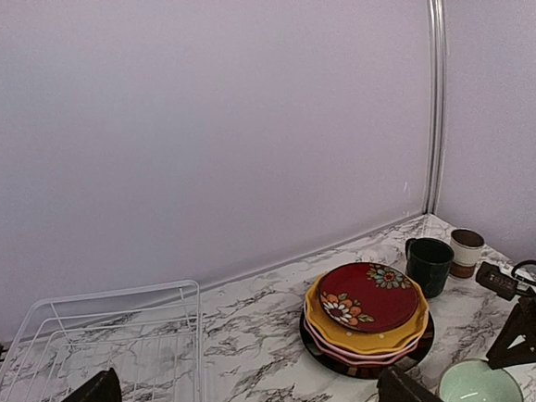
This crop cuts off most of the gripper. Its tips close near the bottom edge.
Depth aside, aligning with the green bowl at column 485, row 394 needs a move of 12.5in to the right and 9.1in down.
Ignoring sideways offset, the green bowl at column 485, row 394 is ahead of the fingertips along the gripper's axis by 4.5in.
